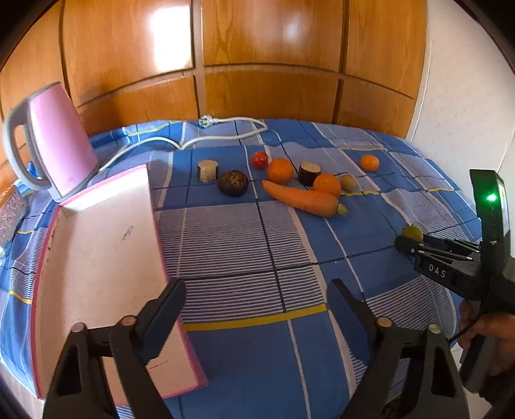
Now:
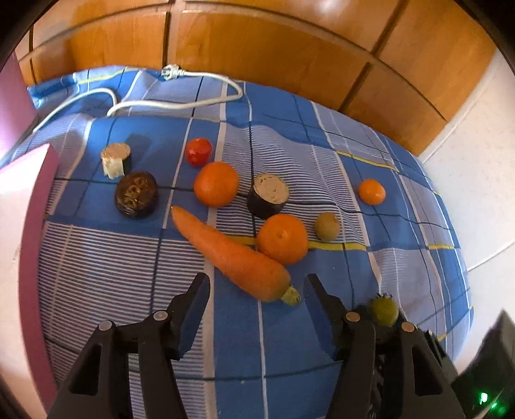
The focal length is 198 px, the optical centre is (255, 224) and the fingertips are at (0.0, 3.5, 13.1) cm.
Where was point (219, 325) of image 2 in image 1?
[309, 234]
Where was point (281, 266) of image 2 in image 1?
[331, 195]
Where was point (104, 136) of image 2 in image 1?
[187, 159]
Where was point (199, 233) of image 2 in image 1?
[283, 189]
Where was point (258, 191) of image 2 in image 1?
[305, 168]
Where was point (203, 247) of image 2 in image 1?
[286, 197]
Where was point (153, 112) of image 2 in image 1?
[212, 145]
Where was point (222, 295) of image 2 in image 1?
[304, 220]
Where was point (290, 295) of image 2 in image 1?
[341, 207]
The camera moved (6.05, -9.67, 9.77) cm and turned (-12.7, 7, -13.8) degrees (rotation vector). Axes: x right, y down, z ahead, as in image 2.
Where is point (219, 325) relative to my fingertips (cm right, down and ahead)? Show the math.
Match in image 1: (309, 234)
Lens distortion: too large to triangulate
Depth ≈ 12.3 cm
Right of the camera ≈ -2.5 cm
Down from the camera ≈ 7.0 cm
From the fingertips = (right, down, depth) - fingertips = (-2.5, 7.0, 12.3) - (0.0, 3.5, 13.1) = (-2.5, 3.5, -0.8) cm
Between the fingers? no
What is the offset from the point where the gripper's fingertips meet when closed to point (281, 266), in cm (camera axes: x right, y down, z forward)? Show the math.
Match in image 1: (331, 195)
Lens distortion: small
Corrected for the turn = (331, 195) rotated by (12.7, -7, 13.8) degrees = (317, 167)
Shift in y = 167 - 266 = -99 px
Pixels from centre = 167 - 224 = -57 px
Depth = (focal length * move down - pixels from centre * move ahead) / shift = (198 * (-9.67) - (-57) * 9.77) / (-99) = (-1914.66 - (-556.89)) / (-99) = -1357.77 / (-99) = 13.7 cm
Right of the camera = (x - centre x) * depth / focal length = (281 - 255) * 13.7 / 198 = 1.8 cm
Down from the camera = (y - centre y) * depth / focal length = (266 - 224) * 13.7 / 198 = 2.9 cm
From the fingertips = (right, down, depth) - fingertips = (1.8, 2.9, 13.7) - (0.0, 3.5, 13.1) = (1.8, -0.6, 0.6) cm
Between the fingers? maybe
